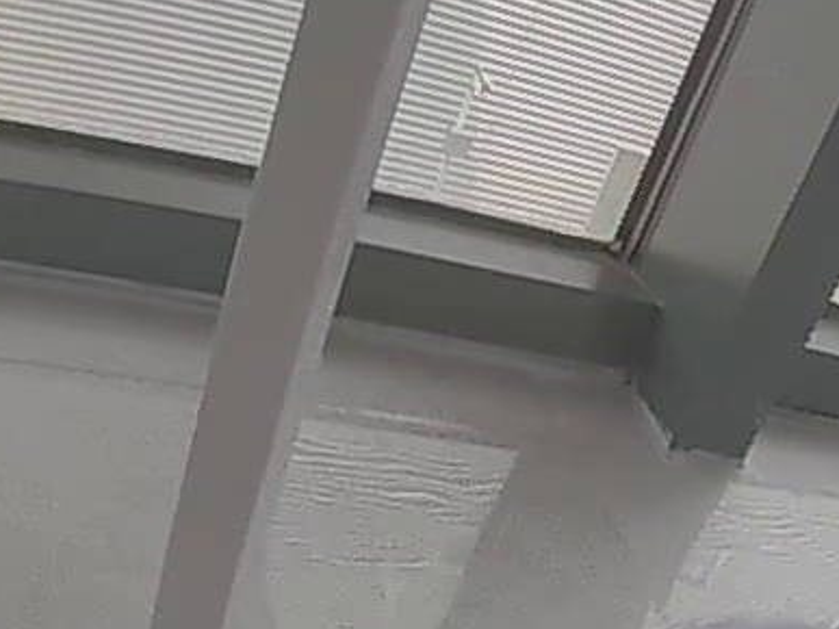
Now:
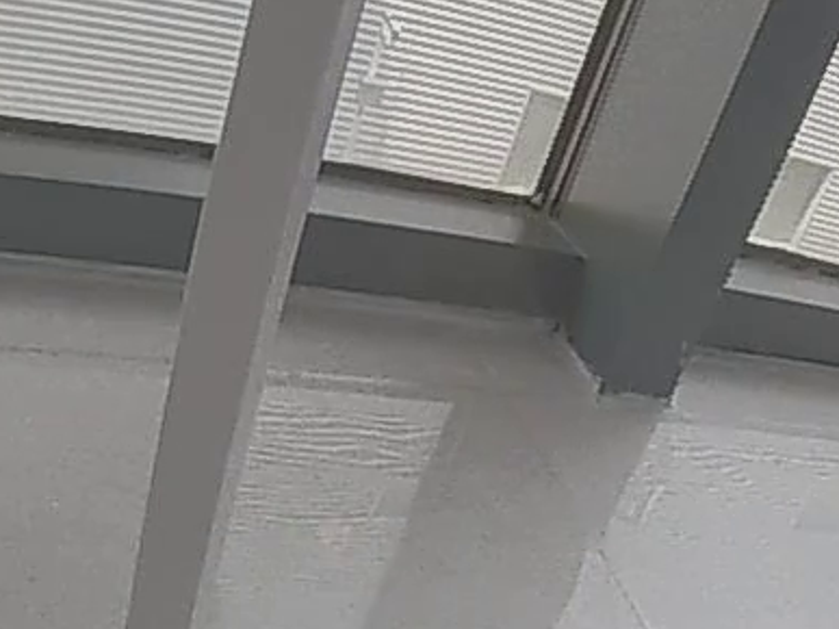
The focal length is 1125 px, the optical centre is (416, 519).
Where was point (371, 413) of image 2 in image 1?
[436, 457]
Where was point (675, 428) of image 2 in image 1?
[746, 490]
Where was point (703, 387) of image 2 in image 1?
[777, 449]
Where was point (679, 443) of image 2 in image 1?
[750, 506]
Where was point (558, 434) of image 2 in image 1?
[625, 489]
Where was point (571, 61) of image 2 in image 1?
[655, 118]
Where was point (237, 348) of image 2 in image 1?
[280, 352]
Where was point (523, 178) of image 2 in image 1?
[605, 226]
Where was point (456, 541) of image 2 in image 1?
[511, 594]
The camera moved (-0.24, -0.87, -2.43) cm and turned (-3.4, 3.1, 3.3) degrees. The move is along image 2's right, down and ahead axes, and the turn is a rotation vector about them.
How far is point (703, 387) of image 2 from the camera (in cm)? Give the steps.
Match in image 1: (777, 449)
Lens distortion: too large to triangulate
Depth by eye ~ 81.9 cm
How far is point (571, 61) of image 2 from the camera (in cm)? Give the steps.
Match in image 1: (655, 118)
Lens distortion: too large to triangulate
Depth by eye ~ 75.6 cm
